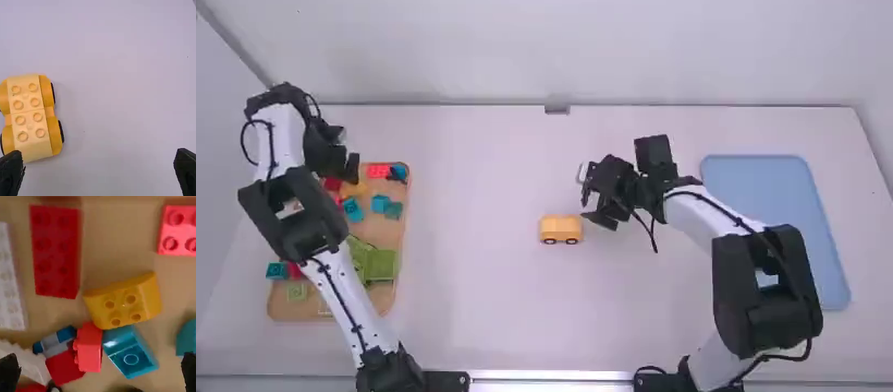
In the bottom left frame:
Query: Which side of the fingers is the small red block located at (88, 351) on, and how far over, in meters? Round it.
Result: 0.01 to the left
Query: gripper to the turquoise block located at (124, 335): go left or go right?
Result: right
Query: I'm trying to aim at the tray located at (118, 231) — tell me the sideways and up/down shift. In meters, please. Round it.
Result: 0.01 to the right, 0.06 up
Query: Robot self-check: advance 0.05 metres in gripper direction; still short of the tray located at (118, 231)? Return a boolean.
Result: True
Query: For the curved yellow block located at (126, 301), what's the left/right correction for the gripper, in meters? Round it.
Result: 0.02 to the right
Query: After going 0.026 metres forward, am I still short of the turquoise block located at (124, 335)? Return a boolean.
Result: True
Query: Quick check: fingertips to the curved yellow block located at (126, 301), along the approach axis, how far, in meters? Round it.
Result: 0.05
